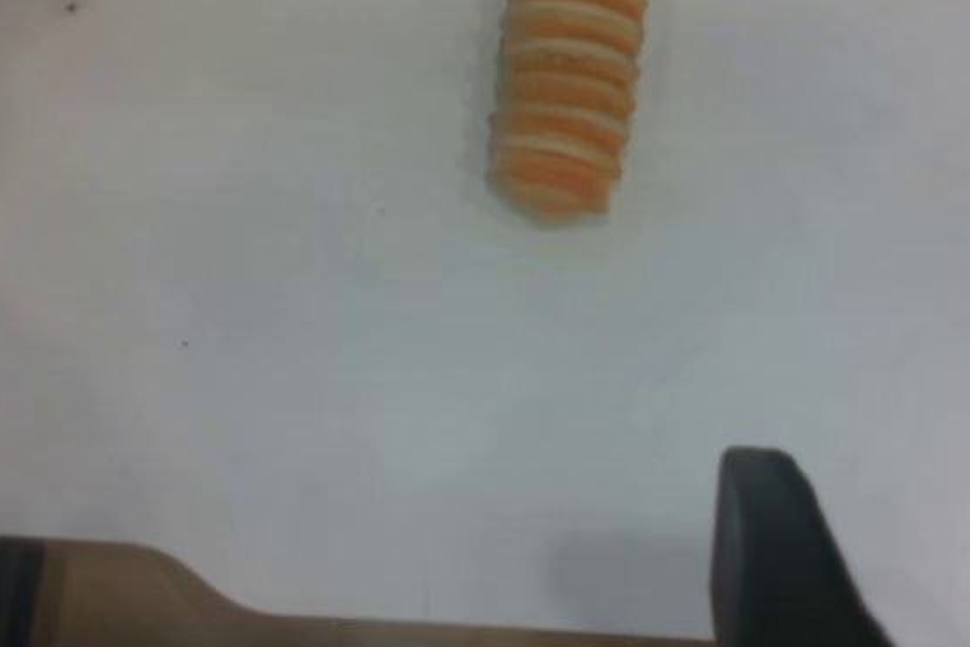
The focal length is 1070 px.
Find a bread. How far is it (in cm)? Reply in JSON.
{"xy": [577, 4], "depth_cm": 46.2}
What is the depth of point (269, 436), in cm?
45.8
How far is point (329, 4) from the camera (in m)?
0.51
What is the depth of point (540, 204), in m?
0.45
